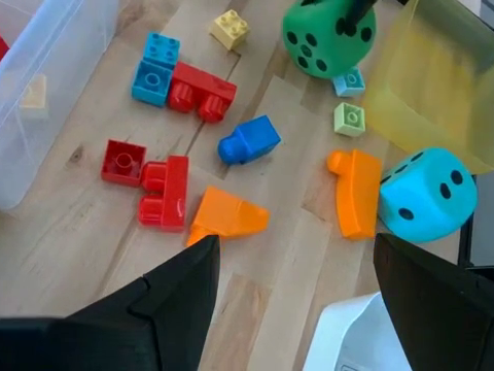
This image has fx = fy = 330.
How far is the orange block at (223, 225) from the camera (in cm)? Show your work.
Real span ~ 5.1 cm
Edges: (196, 214), (249, 235)
Span in the image = sqrt((249 - 196)**2 + (235 - 214)**2) = 57 px
Distance = focal length * real span / span in the image = 330 * 5.1 / 57 = 29.5 cm
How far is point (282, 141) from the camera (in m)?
0.38
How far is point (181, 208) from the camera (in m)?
0.28
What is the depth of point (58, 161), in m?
0.29
